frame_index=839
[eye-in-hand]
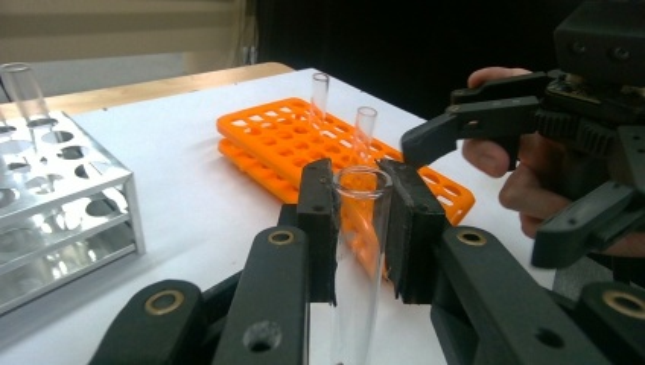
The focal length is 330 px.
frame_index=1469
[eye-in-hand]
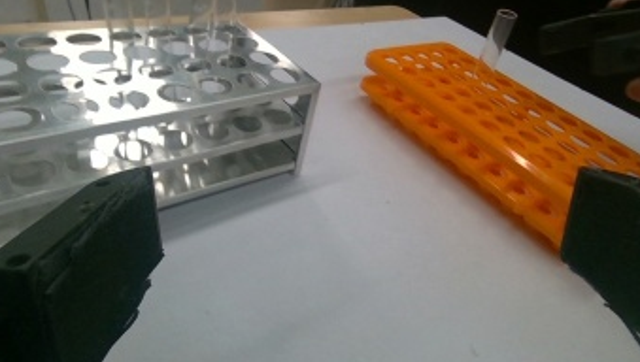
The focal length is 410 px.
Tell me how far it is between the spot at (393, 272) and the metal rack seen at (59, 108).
19.7 cm
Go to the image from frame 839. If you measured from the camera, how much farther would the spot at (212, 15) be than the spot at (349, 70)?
28.7 cm
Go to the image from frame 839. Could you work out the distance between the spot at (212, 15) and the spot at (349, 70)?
81.6 cm
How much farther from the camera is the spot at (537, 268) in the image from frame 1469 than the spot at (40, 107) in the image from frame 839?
5.4 cm
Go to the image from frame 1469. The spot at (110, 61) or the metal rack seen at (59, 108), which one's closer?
The metal rack seen at (59, 108)
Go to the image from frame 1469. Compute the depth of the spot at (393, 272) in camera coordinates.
25.0 cm
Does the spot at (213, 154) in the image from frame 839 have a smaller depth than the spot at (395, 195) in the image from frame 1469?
No
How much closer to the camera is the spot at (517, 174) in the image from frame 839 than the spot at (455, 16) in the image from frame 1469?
114.5 cm
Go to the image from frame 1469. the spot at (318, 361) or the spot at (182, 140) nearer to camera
The spot at (318, 361)
